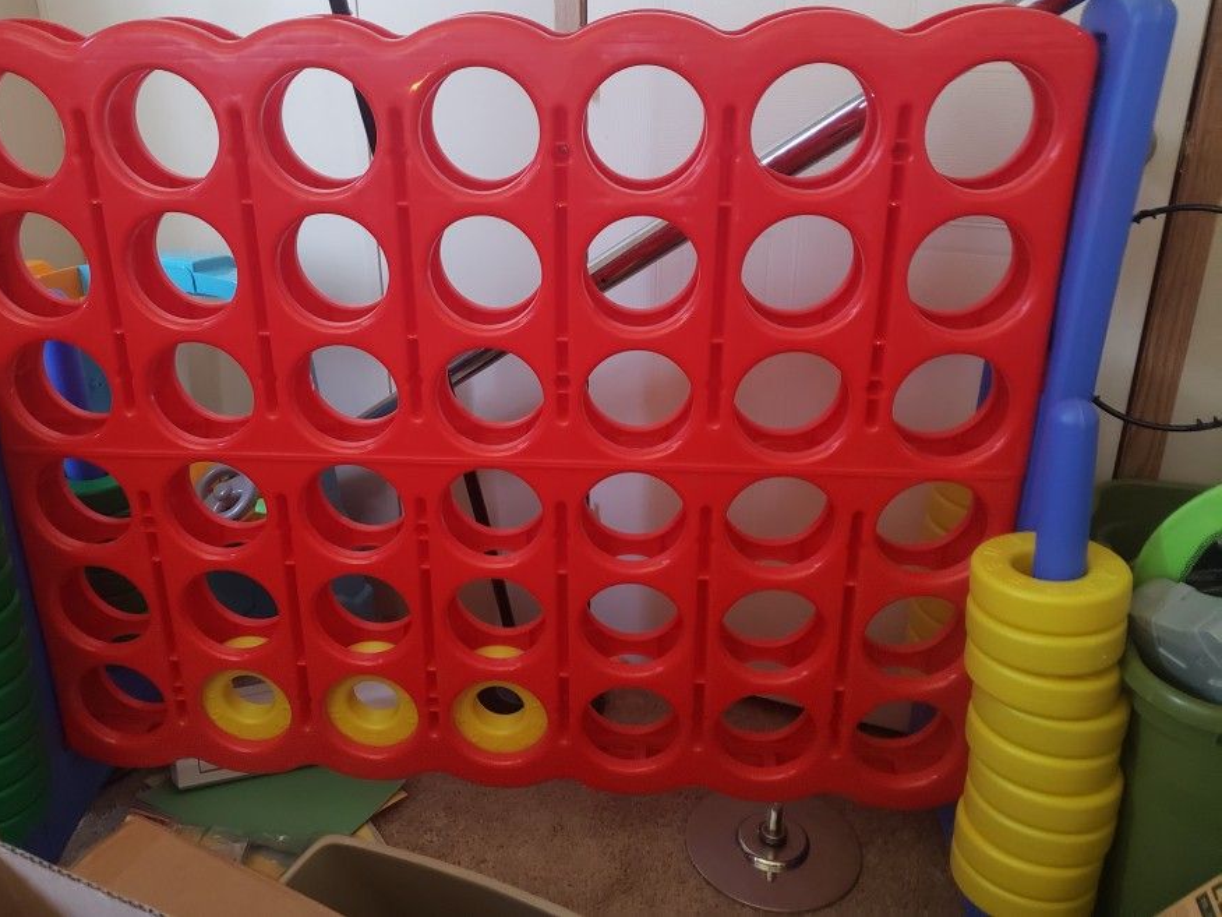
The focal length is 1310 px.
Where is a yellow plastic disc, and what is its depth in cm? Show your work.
Location: (1048, 596)
Edges: (970, 574), (1127, 603)
Span in the image = sqrt((1127 - 970)**2 + (603 - 574)**2) = 160 px
Actual span ~ 13.8 cm
Depth = focal length * actual span / span in the image = 1310 * 13.8 / 160 = 113.0 cm
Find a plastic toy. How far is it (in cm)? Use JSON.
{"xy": [554, 345], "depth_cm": 127.8}
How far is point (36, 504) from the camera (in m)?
1.409
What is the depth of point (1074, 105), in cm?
114.2
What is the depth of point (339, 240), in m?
1.904
